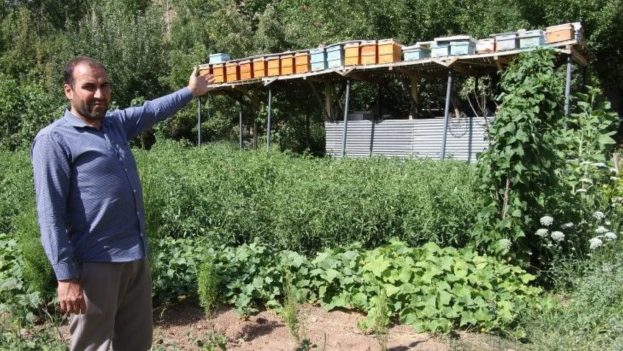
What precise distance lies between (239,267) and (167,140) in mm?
6228

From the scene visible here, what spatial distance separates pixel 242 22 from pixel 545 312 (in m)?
17.2

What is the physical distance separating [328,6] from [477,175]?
1439 cm

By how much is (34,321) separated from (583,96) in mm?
6240

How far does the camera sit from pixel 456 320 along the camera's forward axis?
3.87 m

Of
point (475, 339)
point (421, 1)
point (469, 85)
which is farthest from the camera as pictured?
point (421, 1)

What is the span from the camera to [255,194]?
18.5 feet

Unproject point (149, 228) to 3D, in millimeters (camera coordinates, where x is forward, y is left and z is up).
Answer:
(3922, 1148, -377)

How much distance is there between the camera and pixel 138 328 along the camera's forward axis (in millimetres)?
2814

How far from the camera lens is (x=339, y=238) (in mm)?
5168

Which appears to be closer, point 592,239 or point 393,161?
point 592,239

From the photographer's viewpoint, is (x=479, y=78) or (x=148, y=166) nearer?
(x=148, y=166)

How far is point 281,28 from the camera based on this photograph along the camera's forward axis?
19.1 meters

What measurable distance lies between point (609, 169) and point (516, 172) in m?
2.36

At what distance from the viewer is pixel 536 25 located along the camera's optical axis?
1773 cm

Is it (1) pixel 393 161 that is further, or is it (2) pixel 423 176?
(1) pixel 393 161

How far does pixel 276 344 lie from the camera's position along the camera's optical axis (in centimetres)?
364

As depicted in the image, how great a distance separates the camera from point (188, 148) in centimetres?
1091

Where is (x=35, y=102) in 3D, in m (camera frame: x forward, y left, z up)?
(14.55, 7.28, 1.94)

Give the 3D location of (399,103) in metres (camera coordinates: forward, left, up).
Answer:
(17.73, -2.84, 2.32)

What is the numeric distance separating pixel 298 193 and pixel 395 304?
1897 millimetres

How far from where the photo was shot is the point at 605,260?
15.7 feet

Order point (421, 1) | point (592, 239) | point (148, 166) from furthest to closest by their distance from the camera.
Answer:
point (421, 1)
point (148, 166)
point (592, 239)
